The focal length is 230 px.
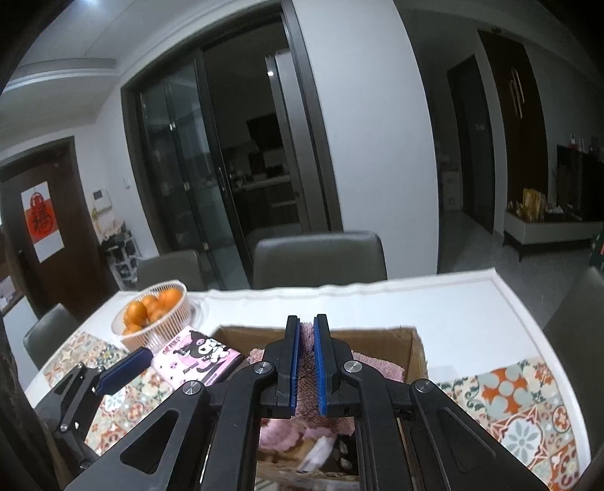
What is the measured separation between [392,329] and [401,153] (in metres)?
1.177

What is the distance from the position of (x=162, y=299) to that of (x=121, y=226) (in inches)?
70.33

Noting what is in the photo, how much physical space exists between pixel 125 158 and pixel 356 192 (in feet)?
6.258

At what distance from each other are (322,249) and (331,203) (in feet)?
2.565

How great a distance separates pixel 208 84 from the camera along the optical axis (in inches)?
45.68

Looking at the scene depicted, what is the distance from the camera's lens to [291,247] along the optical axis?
641 mm

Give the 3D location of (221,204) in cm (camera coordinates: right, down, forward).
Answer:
(-61.4, -41.3, 160.1)

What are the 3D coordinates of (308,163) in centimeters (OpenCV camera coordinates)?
(2.0, -60.2, 136.7)

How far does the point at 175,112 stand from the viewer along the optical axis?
129.9 cm

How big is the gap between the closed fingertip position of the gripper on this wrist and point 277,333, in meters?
0.128

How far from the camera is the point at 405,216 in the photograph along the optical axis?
1.253 metres

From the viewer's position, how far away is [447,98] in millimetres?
2237

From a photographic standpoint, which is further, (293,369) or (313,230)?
(313,230)

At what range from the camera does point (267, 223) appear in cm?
350.1

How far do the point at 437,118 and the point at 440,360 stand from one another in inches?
140.05

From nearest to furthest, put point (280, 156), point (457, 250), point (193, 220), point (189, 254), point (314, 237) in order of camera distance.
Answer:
point (314, 237) < point (189, 254) < point (193, 220) < point (457, 250) < point (280, 156)

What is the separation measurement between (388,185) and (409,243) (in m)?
0.379

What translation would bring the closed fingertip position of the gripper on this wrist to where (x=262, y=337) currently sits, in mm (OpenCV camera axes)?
(-50, 53, 128)

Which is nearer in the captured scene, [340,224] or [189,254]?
[189,254]

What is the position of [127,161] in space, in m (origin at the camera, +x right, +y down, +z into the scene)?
(-1.514, -0.839, 1.422)

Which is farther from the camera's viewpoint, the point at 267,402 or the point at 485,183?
the point at 485,183

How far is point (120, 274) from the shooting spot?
68.35 inches

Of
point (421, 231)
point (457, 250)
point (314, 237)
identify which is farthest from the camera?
point (457, 250)

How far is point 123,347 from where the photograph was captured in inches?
18.93

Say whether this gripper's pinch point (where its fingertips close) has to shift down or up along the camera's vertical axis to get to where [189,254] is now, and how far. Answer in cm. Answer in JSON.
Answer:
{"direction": "up", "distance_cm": 5.7}

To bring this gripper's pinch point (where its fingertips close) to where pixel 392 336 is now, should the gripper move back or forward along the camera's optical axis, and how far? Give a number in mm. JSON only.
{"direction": "forward", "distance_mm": 84}

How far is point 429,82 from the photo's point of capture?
224.3 centimetres
